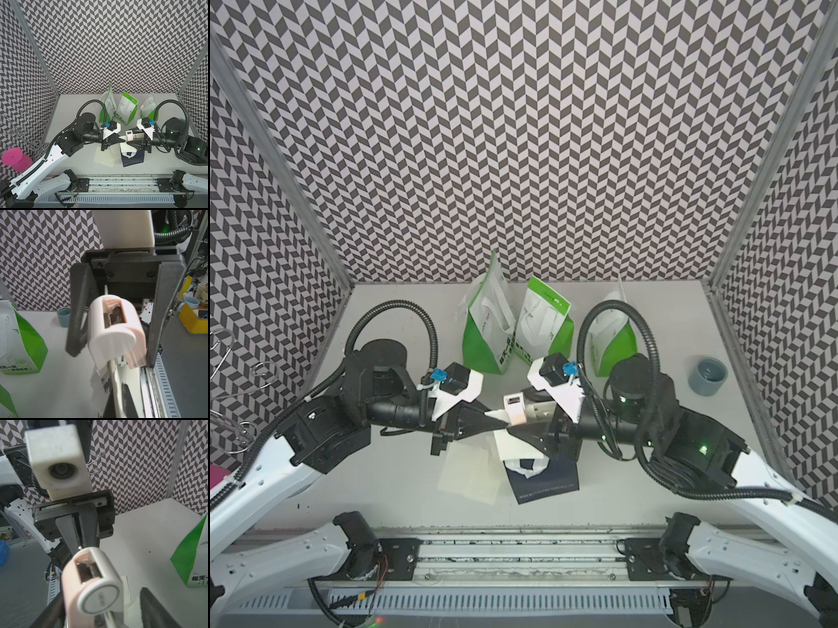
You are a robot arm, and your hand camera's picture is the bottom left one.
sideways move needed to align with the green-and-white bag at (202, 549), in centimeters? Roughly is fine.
29 centimeters to the right.
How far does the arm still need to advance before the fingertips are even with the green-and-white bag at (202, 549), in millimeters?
Around 209 millimeters forward.
